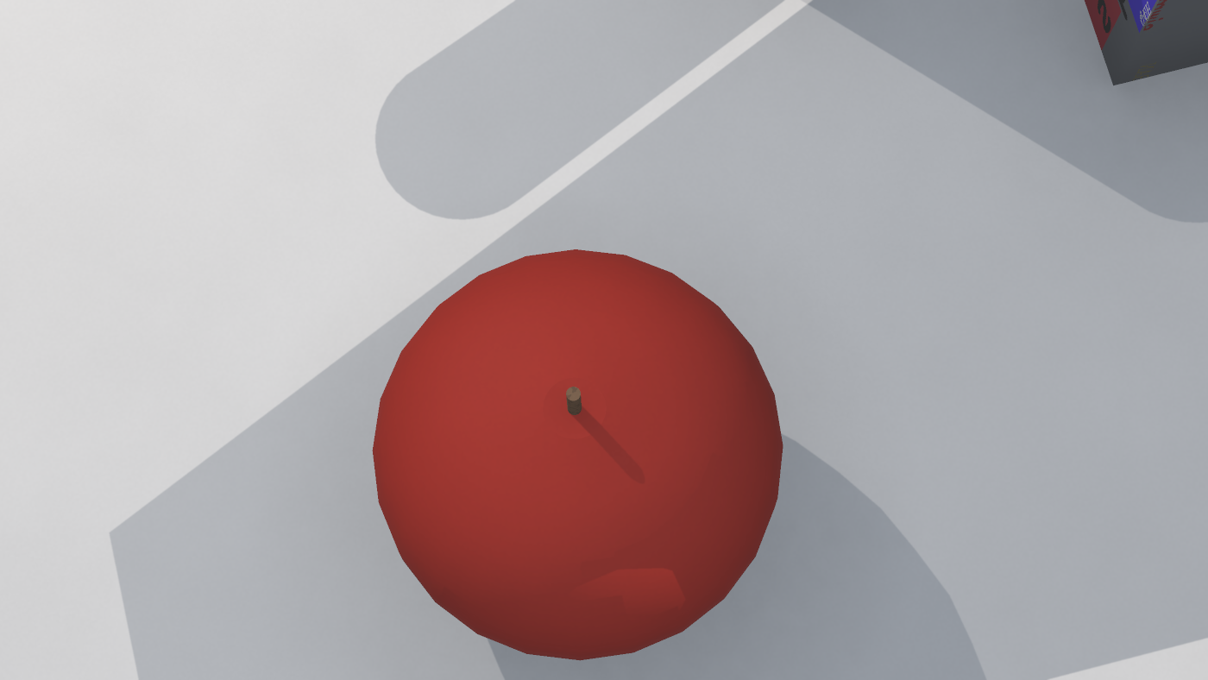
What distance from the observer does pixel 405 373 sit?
16.84 inches

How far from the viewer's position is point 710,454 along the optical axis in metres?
0.414

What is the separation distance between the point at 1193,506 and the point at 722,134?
0.410 ft

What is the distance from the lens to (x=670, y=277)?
43.5 centimetres

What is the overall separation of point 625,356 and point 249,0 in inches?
5.76

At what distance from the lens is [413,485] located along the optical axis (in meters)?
0.419

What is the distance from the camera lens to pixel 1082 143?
497 millimetres

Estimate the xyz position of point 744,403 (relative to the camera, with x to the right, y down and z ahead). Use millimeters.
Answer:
(25, 11, 422)

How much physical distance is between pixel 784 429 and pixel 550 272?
0.255ft

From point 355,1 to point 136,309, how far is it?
0.270 feet

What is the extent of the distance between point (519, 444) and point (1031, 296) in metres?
0.134

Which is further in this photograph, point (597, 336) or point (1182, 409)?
point (1182, 409)

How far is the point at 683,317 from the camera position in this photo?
42.3 centimetres

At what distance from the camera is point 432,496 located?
416 millimetres

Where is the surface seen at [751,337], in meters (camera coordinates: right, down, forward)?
(0.031, 0.000, 0.486)

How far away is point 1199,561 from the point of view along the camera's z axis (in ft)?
1.551

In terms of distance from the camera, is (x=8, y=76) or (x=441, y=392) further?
(x=8, y=76)

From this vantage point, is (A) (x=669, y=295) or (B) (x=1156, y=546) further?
(B) (x=1156, y=546)

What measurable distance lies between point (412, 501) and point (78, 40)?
0.491 ft

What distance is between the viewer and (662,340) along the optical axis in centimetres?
41.7

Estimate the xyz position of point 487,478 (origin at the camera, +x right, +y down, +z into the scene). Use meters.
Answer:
(-0.020, 0.024, 0.410)
